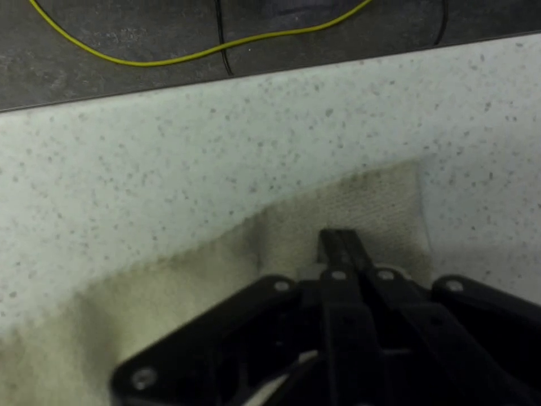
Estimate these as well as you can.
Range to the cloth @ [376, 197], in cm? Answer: 17.0
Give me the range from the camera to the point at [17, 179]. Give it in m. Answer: 0.154
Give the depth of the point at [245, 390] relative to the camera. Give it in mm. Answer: 108
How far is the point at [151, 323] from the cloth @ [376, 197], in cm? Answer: 10.6
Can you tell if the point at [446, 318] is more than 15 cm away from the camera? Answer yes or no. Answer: No.
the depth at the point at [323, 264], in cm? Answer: 15.0
